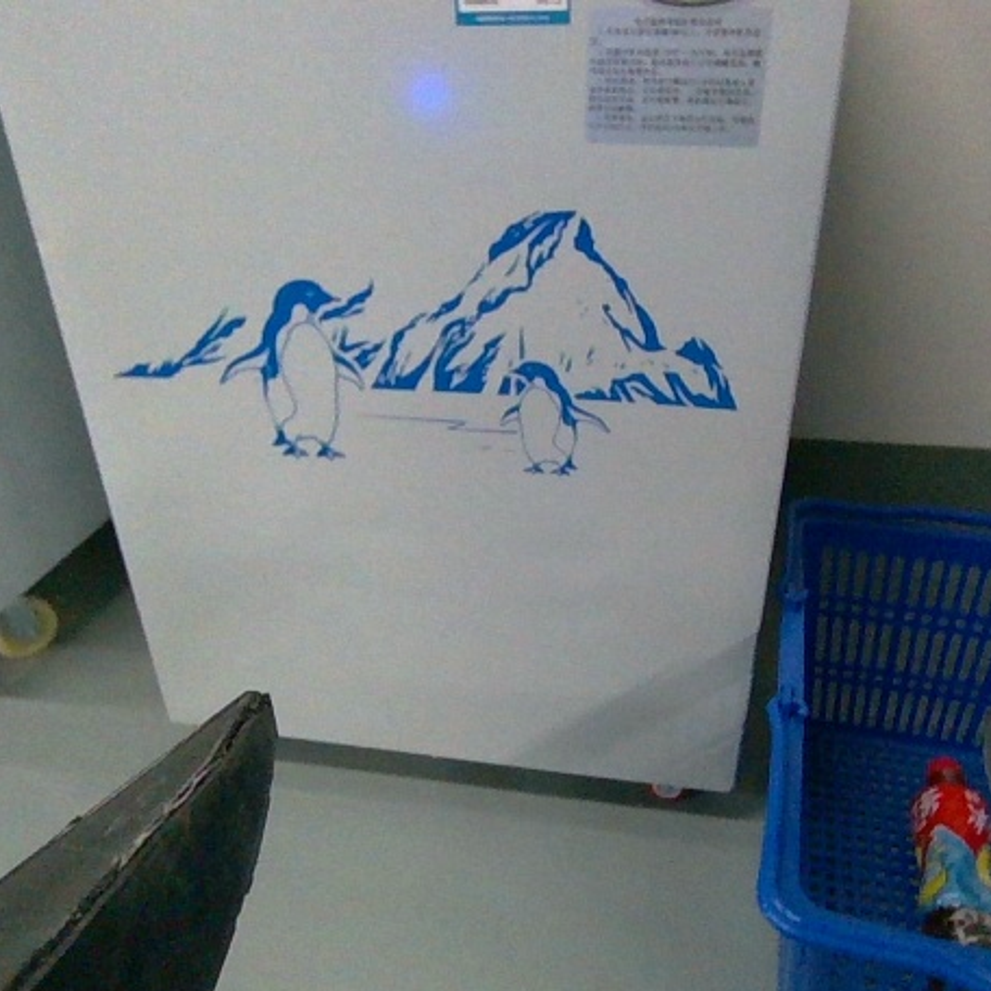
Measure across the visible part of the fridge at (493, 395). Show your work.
Physical span ≈ 52.6 cm
Edges: (81, 395), (792, 395)
Span in the image = 792 - 81 = 711 px
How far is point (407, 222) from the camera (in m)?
0.552
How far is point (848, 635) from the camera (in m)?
0.809
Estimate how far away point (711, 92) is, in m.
0.494
